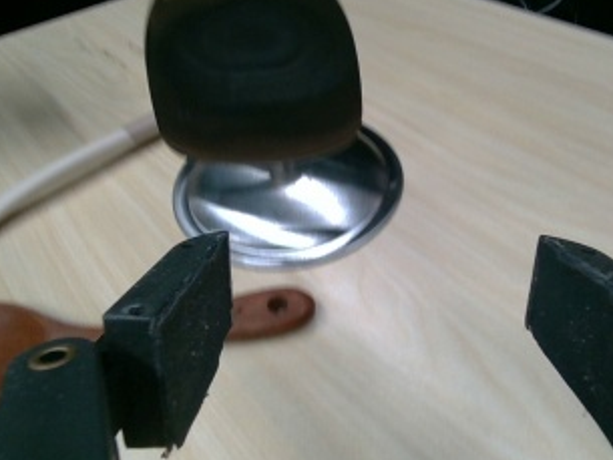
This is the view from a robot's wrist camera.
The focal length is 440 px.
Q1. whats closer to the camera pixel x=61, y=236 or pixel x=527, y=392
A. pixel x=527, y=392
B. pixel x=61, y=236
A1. A

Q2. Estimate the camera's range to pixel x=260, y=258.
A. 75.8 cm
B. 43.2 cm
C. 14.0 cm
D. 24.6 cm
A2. D

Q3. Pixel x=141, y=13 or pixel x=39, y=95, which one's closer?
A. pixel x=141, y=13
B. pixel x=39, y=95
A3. B

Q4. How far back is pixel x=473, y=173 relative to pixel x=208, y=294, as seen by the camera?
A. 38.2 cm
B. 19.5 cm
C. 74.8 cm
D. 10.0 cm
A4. B

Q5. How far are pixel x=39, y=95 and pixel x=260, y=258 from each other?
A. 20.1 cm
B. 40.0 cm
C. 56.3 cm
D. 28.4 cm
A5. D

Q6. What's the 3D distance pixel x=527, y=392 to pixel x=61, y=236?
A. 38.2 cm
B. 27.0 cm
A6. B

